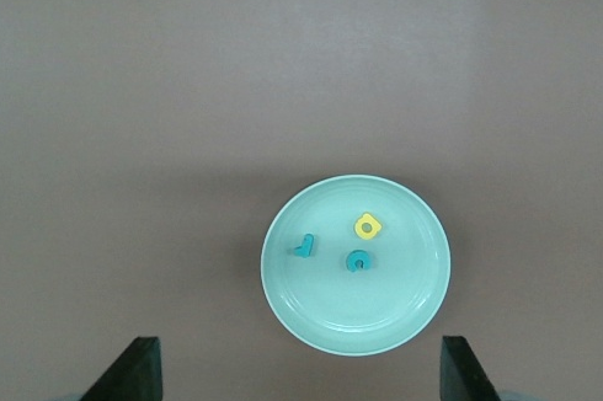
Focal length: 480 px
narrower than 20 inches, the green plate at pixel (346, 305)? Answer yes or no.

yes

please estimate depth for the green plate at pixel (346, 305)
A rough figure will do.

The depth is 52 centimetres.

